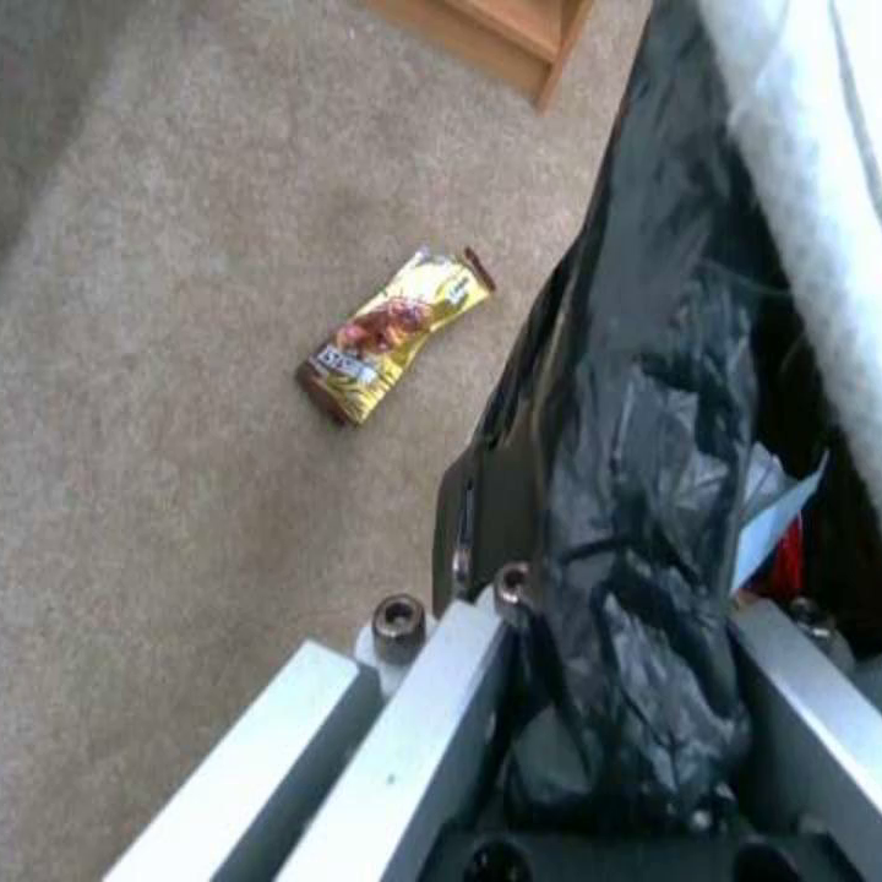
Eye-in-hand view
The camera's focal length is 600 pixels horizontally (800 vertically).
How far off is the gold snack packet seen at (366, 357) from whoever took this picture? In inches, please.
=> 21.9
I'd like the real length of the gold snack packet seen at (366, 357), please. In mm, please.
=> 194
